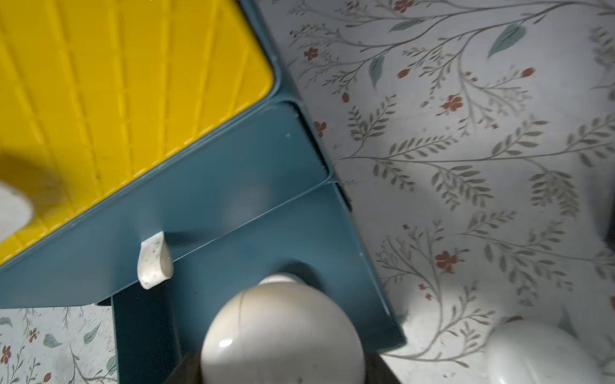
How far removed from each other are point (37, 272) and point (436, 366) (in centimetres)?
22.6

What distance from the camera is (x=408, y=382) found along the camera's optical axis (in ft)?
0.602

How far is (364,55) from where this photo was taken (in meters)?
0.269

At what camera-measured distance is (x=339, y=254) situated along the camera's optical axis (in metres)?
0.219

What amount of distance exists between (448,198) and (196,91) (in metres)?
0.189

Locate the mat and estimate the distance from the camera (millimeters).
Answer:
[464,153], 218 millimeters

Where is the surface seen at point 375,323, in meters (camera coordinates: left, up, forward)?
(-0.046, -0.086, 0.199)

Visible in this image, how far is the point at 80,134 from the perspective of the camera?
0.247 ft

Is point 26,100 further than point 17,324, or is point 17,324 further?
point 17,324

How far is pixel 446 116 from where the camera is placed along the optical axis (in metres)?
0.230

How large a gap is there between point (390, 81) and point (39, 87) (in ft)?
0.791

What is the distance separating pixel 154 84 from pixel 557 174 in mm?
236

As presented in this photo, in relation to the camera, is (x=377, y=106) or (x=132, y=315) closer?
(x=132, y=315)

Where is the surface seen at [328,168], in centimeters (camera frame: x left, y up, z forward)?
(-1.0, 1.1, 14.7)

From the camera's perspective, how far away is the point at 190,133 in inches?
3.55

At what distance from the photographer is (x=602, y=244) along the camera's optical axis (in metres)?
0.179

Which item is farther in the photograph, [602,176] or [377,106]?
[377,106]

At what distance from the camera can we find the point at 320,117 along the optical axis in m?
0.264

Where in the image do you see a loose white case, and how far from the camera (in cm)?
(542, 373), 15.2 cm

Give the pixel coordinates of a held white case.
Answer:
[282,377]
